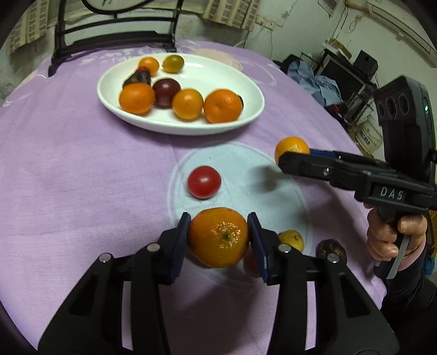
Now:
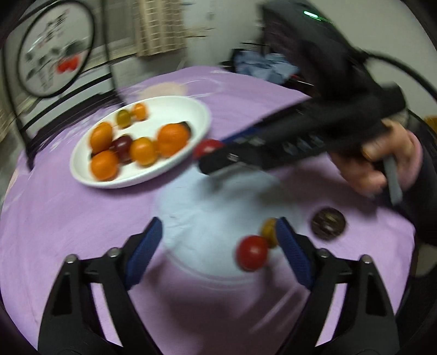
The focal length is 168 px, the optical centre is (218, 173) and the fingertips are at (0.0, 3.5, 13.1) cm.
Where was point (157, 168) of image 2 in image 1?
[196, 127]
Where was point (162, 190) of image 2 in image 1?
[190, 152]
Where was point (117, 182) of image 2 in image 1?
[147, 120]
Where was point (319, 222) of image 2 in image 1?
[327, 252]
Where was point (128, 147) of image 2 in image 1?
[172, 92]
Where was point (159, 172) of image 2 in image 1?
[195, 133]
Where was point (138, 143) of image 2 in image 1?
[188, 93]
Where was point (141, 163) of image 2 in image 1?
[180, 115]
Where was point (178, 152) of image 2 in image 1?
[224, 123]
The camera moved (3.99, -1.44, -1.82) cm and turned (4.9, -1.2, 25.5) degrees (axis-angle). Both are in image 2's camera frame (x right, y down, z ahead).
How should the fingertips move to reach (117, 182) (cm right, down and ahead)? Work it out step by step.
Match in image 1: (147, 120)
Lens distortion: too large to triangulate
Estimated depth ≈ 16.2 cm
Right of the camera ≈ -11.2 cm
Down from the camera ≈ 1.0 cm
Offset = (right, down, depth) - fingertips = (-11.2, 1.0, 16.2) - (0.0, 3.5, 13.1) = (-11.2, -2.5, 3.1) cm
Between the fingers? no
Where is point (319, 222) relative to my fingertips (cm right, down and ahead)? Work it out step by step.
Match in image 1: (327, 252)
Lens distortion: too large to triangulate
Estimated depth ≈ 14.2 cm
Right of the camera ≈ 10.2 cm
Down from the camera ≈ 5.0 cm
Offset = (right, down, depth) - fingertips = (10.2, 5.0, 14.2) - (0.0, 3.5, 13.1) = (10.2, 1.5, 1.1) cm
Between the fingers? no
